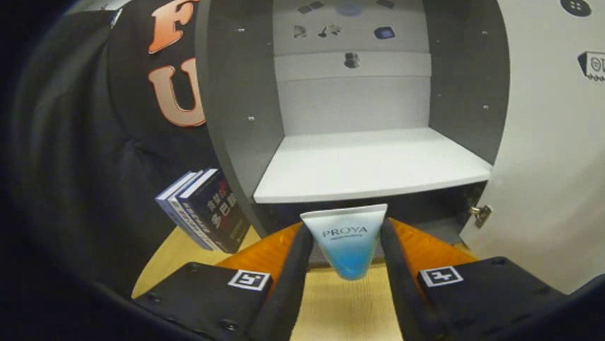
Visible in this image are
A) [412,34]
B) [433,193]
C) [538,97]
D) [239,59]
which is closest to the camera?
[538,97]

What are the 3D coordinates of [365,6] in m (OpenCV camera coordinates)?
(0.131, -0.444, 0.405)

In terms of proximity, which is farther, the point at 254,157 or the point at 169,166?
the point at 169,166

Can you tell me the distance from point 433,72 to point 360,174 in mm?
357

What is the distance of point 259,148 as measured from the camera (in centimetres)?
40.1

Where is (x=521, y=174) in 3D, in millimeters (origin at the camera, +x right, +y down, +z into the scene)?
(305, 18, 223)

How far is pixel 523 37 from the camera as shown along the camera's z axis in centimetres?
13.9

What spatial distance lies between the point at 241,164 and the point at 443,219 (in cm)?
49.3

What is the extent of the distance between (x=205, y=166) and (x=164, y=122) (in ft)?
0.762

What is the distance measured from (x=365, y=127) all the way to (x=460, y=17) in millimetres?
375

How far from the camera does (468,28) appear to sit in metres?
0.258

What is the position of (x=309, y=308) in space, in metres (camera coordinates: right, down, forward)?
(-0.003, 0.301, 0.371)

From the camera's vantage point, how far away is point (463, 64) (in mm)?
316

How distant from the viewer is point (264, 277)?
3.50 inches

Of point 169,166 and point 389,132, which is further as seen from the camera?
point 169,166

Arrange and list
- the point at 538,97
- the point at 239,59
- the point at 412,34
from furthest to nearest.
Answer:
1. the point at 412,34
2. the point at 239,59
3. the point at 538,97

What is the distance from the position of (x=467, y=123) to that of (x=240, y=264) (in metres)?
0.462

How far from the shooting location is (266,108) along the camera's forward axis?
1.436 ft

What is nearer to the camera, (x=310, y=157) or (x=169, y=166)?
(x=310, y=157)

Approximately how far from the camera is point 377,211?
0.499 feet

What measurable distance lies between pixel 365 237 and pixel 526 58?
1.028ft

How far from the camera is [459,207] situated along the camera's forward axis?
17.74 inches

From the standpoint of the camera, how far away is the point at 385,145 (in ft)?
1.536
